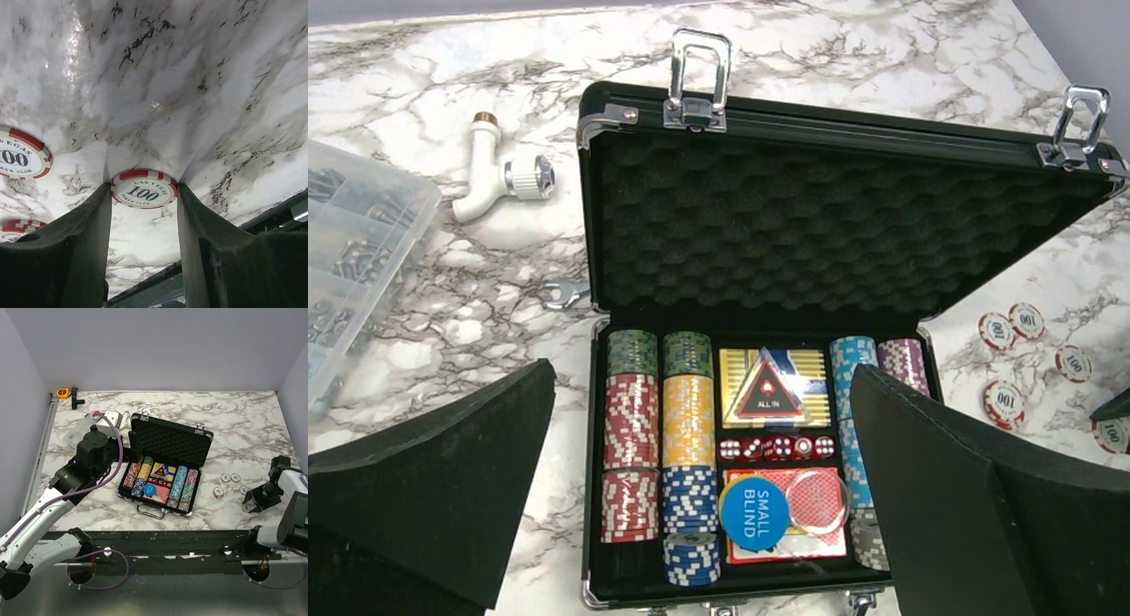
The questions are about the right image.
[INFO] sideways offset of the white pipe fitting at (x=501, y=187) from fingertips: left 19 cm
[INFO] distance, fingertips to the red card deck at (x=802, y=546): 28 cm
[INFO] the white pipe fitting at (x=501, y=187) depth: 44 cm
